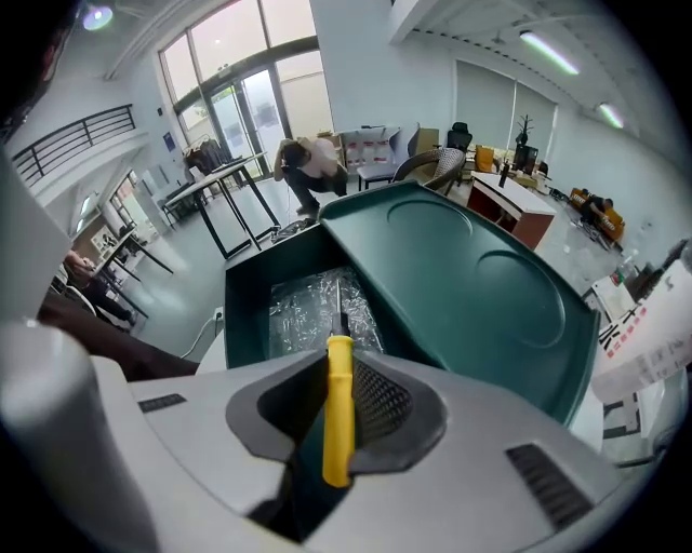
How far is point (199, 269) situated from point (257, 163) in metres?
3.233

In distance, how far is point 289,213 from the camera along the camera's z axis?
77.03 inches

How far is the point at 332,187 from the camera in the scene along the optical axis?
152.0cm

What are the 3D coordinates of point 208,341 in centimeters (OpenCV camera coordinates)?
(-98.2, 52.0, 94.9)

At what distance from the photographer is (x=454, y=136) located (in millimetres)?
2343

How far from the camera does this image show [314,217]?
1766 mm

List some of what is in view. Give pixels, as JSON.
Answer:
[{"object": "yellow-handled metal screwdriver", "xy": [337, 427]}, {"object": "foil-lined open dark green drawer", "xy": [250, 298]}]

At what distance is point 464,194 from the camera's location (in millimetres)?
2320

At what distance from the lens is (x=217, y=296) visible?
3.960ft

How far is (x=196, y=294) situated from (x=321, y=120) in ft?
12.232

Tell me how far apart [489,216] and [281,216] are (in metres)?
2.206

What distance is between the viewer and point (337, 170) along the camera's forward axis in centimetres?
133.7

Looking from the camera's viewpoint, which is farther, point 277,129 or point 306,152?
point 277,129

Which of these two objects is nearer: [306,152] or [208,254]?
[306,152]

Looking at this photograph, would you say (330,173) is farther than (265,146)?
No

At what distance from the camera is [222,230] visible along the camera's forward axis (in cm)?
195.0

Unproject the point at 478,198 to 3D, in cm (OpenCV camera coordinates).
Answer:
(117.2, -62.8, 108.9)

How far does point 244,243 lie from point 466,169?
430.6 centimetres
